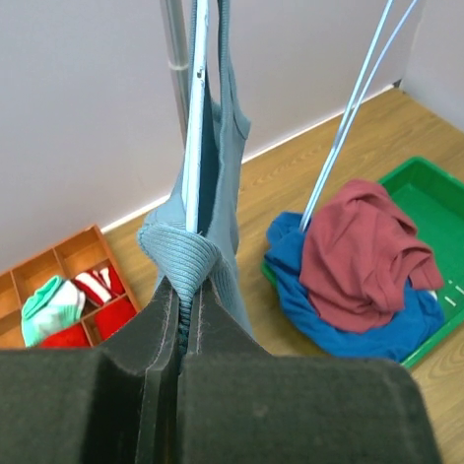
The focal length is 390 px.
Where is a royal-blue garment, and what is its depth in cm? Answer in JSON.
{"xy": [412, 326], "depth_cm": 54.4}
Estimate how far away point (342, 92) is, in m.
0.841
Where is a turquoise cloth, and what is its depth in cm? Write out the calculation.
Position in the image: (52, 308)
Endpoints: (21, 333), (76, 289)
Apparent size = √((76 - 21)² + (333 - 289)²) = 70 px
True size ≈ 10.5 cm
Distance from the camera = focal length · true size / apparent size = 390 · 10.5 / 70 = 58.5 cm
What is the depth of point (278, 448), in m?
0.029
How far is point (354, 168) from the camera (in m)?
0.775
